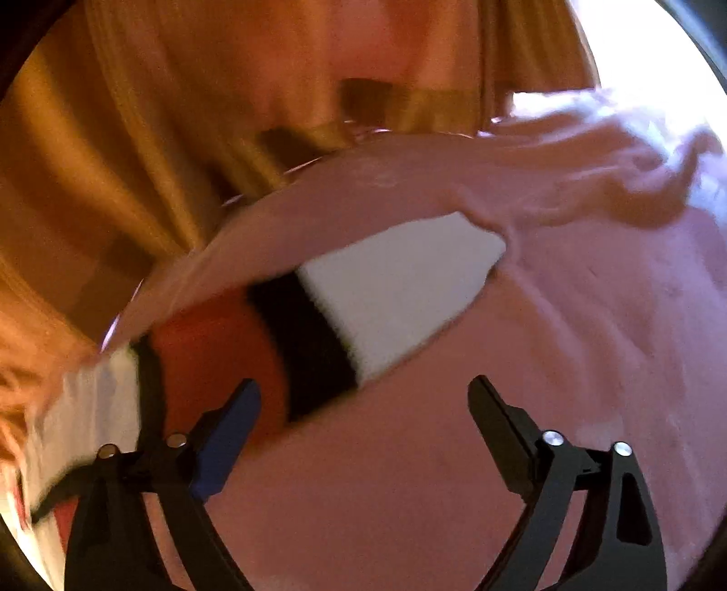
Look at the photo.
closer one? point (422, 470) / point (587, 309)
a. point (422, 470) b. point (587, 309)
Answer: a
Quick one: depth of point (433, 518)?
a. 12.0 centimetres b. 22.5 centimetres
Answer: a
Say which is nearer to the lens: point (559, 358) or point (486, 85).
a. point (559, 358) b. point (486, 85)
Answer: a
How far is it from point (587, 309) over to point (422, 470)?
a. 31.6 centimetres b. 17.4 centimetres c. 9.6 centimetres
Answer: b
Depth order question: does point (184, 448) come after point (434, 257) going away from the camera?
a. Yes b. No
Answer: b
